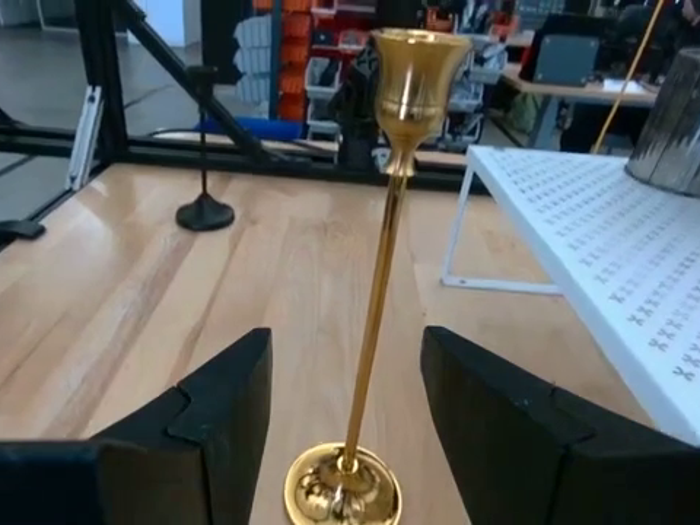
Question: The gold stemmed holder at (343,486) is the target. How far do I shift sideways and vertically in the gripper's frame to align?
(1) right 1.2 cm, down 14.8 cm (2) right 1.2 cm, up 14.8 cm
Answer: 1

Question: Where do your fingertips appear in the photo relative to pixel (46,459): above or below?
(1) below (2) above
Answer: 2

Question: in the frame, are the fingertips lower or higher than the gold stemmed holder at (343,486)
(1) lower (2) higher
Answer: 2

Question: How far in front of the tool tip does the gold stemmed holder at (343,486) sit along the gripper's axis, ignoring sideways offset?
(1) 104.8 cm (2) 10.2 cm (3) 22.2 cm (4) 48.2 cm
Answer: 2

